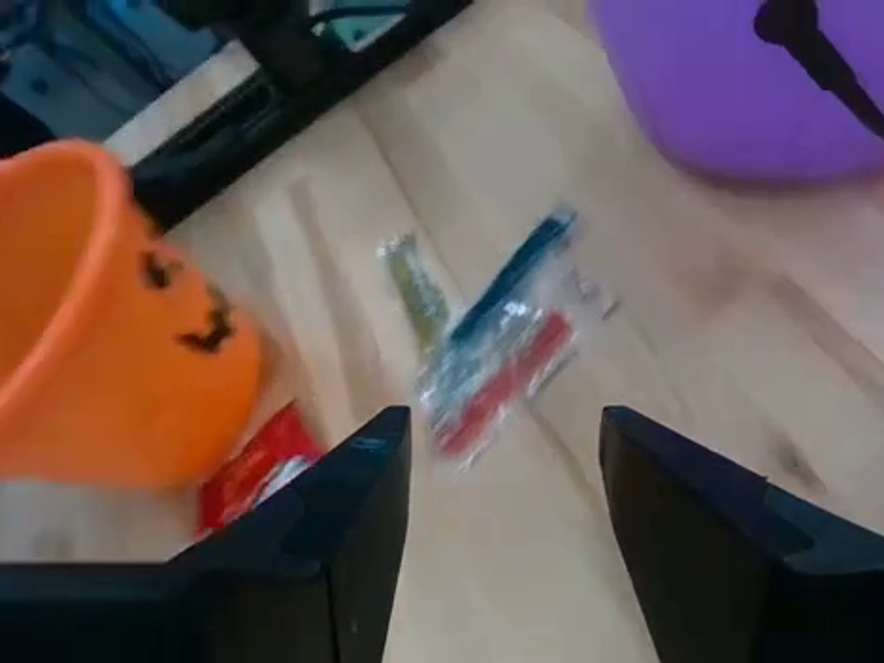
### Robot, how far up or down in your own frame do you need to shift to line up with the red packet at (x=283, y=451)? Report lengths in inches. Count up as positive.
-4.3

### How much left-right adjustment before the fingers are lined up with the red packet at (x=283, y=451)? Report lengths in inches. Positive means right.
-4.0

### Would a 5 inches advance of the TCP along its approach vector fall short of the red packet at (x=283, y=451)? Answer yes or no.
yes

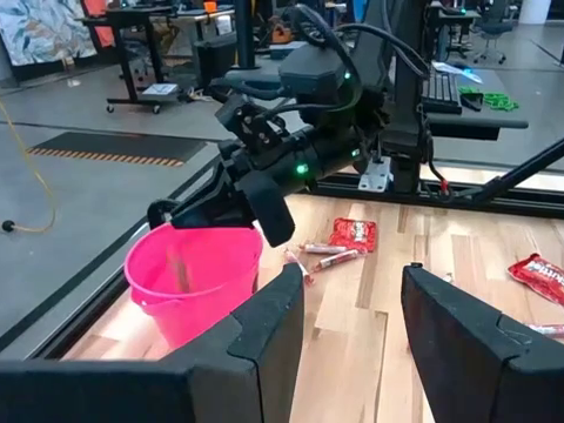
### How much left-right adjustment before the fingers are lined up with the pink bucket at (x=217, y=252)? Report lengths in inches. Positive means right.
-5.6

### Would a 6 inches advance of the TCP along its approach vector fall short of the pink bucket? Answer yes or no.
yes

